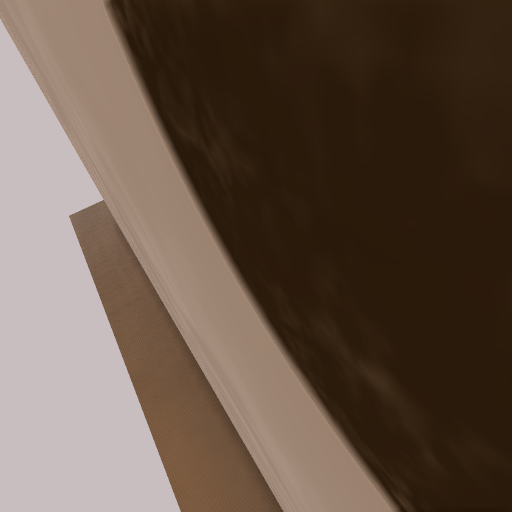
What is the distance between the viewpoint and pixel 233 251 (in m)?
0.366

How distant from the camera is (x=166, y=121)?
0.341 metres

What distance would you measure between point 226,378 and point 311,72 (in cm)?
10.8

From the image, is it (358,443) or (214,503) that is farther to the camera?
(214,503)

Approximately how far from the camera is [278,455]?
6.2 centimetres

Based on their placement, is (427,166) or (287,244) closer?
(427,166)

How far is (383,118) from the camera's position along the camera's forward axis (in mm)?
113

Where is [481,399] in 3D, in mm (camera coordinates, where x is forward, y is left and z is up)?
(140, -86, -55)

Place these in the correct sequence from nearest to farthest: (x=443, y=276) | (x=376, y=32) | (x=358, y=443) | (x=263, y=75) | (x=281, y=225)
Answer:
(x=376, y=32)
(x=443, y=276)
(x=263, y=75)
(x=281, y=225)
(x=358, y=443)

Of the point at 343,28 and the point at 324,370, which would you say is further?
the point at 324,370

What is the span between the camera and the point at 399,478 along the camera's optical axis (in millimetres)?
271

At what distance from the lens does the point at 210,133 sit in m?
0.254

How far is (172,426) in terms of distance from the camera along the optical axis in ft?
4.147

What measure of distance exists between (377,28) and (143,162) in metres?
0.098

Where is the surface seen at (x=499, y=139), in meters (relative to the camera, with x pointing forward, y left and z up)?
(0.086, -0.057, 0.027)

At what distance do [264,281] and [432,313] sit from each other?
192 millimetres

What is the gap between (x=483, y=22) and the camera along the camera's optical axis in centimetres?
7.7

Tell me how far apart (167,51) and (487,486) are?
305 mm

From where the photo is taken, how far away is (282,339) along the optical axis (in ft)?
1.220

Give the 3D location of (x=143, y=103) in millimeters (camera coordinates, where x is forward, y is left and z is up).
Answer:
(19, 6, 8)

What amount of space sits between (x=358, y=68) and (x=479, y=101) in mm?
40

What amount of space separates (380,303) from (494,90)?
106 mm

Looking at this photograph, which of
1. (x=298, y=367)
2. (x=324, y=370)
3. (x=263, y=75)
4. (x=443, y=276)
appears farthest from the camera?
(x=298, y=367)
